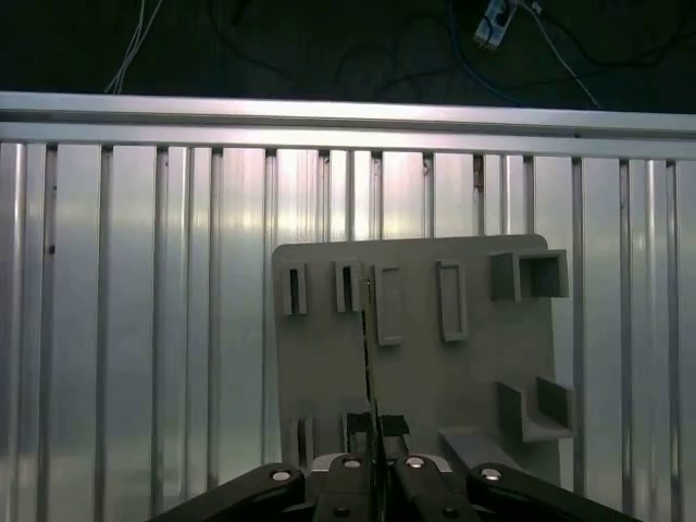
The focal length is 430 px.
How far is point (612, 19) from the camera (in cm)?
124.6
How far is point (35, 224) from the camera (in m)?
0.310
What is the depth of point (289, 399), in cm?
30.8
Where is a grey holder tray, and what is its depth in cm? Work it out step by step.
Pixel: (462, 358)
Edges: (278, 368), (552, 357)
Span in pixels = sqrt((552 - 278)^2 + (368 - 357)^2) = 274 px
Real span: about 20.4 cm
Distance from the camera = focal length * real span / span in pixels = 430 * 20.4 / 274 = 32.0 cm
